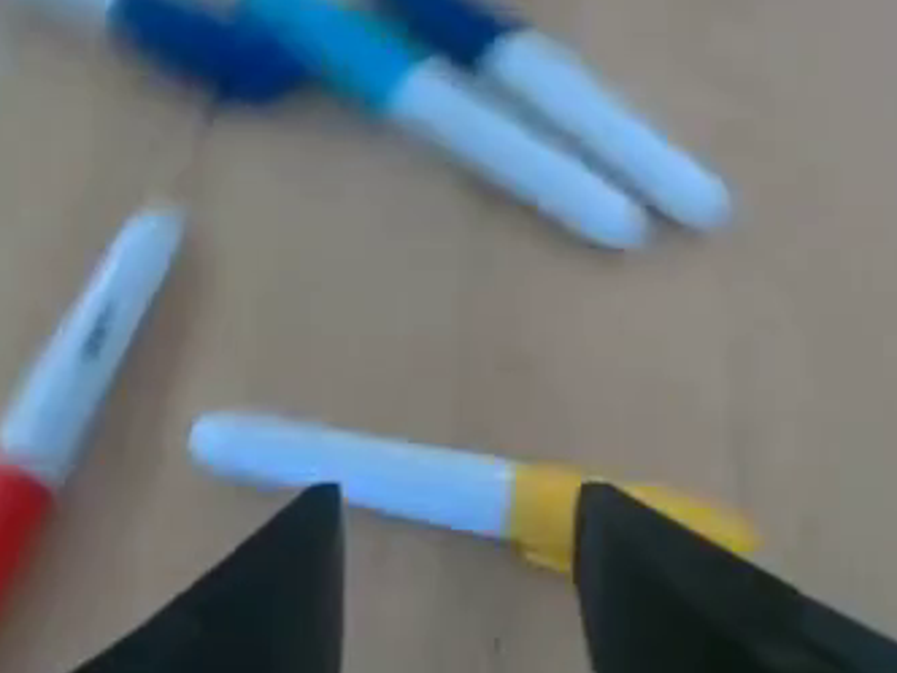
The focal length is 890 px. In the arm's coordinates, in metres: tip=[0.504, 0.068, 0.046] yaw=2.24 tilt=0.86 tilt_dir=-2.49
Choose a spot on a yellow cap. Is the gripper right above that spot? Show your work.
Yellow cap: at (547, 514)
Spot straight below the gripper: (426, 607)
Error right in the image ≈ 0.018 m
Error up in the image ≈ 0.011 m
Image right, in the arm's axes = (cos(yaw), sin(yaw)) = (cos(2.24), sin(2.24)) = (-0.620, 0.784)
Image up, in the arm's axes = (-sin(yaw), cos(yaw)) = (-0.784, -0.620)
Move = error right * image right + error up * image up = 0.018 * (-0.620, 0.784) + 0.011 * (-0.784, -0.620) = (-0.020, 0.007) m
New position = tip + move = (0.504, 0.068) + (-0.020, 0.007) = (0.484, 0.075) m
Distance to move = sqrt((-0.020)^2 + 0.007^2) = 0.021 m
Lined up (within 0.02 m)? 0.021 >= 0.02, so no
